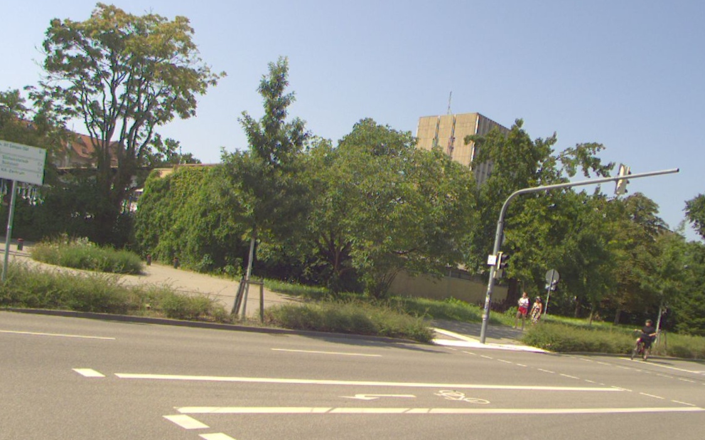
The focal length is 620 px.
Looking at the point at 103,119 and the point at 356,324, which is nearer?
the point at 356,324

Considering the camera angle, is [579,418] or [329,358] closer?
[579,418]

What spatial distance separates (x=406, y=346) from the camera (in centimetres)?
1712

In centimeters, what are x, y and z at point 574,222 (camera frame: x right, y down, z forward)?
(1252, 19, 3504)

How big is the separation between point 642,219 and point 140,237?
39313 mm

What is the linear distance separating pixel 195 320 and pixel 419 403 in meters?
8.04

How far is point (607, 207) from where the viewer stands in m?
37.2

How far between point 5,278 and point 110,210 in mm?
32977

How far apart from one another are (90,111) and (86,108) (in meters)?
0.78

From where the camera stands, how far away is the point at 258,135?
1629 centimetres

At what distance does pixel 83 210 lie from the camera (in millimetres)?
43667

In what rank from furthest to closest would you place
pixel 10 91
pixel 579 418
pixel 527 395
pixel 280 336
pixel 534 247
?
pixel 10 91, pixel 534 247, pixel 280 336, pixel 527 395, pixel 579 418

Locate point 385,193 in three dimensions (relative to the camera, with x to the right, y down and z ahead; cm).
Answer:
(123, -93, 2353)

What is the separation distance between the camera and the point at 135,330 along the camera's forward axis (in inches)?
490

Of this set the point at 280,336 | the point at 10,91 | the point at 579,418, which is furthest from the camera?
the point at 10,91

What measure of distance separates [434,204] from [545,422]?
21.5m

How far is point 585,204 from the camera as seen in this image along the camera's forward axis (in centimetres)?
3517

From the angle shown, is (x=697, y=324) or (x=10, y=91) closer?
(x=10, y=91)

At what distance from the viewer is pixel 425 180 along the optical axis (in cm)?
2924

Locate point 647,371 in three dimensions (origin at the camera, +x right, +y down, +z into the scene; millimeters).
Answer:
(9477, 4701, 19497)

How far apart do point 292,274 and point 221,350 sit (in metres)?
24.8

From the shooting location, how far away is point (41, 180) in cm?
1355

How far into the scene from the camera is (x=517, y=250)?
4211 cm
